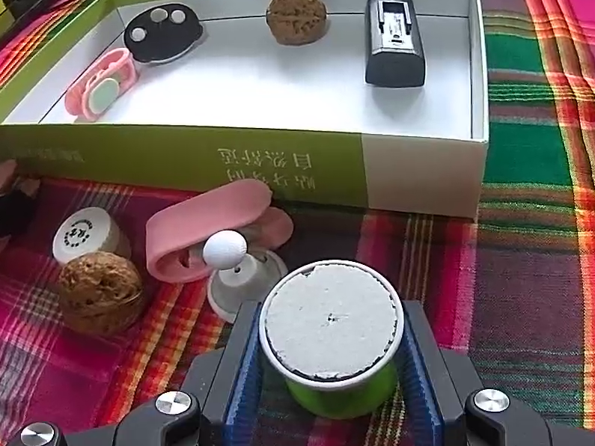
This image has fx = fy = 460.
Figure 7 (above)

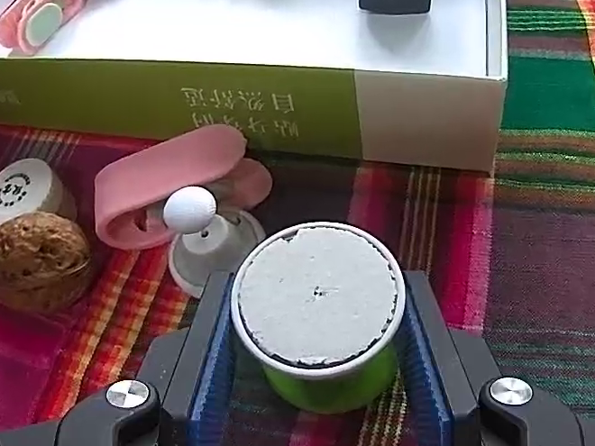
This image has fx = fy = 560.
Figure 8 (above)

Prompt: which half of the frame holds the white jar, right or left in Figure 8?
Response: Left.

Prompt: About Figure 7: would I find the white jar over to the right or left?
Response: Left.

